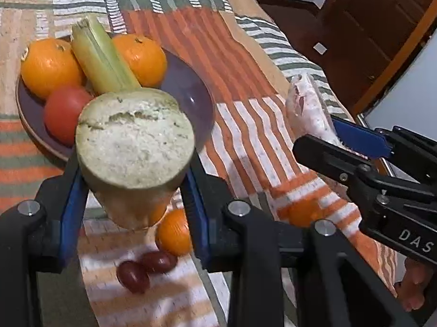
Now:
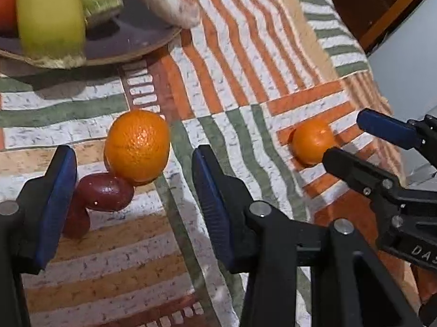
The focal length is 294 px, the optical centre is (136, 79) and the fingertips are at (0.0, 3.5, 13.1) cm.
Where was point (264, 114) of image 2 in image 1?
[267, 199]
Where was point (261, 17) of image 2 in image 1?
[267, 118]
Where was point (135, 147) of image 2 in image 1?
[179, 234]
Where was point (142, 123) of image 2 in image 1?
[183, 218]
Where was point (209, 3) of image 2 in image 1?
[226, 110]
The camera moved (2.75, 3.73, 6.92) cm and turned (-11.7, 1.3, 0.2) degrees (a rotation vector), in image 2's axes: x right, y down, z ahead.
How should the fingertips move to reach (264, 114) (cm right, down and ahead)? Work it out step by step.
Same point in image 1: (267, 199)
Lens distortion: too large to triangulate
Depth by eye ≈ 20.4 cm
Right of the camera ≈ 9.6 cm
Down from the camera ≈ 2.7 cm
From the fingertips = (right, down, depth) − fingertips = (9.6, 2.7, 20.4) − (0.0, 3.5, 13.1) = (9.6, -0.8, 7.3) cm
Between the fingers? no
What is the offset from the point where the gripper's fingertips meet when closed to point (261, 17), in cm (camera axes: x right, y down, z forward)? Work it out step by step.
Same point in image 1: (267, 118)
Lens distortion: too large to triangulate
Depth by eye ≈ 25.4 cm
Right of the camera ≈ 11.8 cm
Down from the camera ≈ -5.8 cm
From the fingertips = (right, down, depth) − fingertips = (11.8, -5.8, 25.4) − (0.0, 3.5, 13.1) = (11.8, -9.3, 12.3) cm
Between the fingers? no
